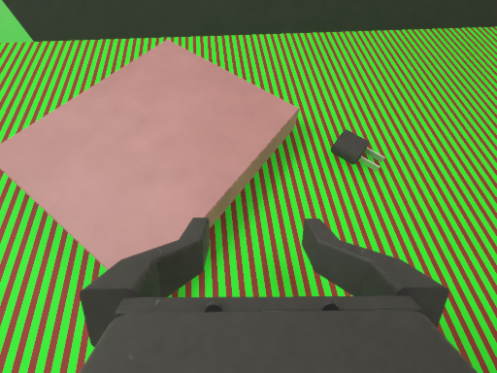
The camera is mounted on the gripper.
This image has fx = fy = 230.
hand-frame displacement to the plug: Right 9.4 centimeters, up 3.3 centimeters, forward 9.0 centimeters
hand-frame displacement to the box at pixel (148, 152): Left 8.3 centimeters, up 3.5 centimeters, forward 7.1 centimeters
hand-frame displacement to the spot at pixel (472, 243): Right 18.1 centimeters, down 3.7 centimeters, forward 4.5 centimeters
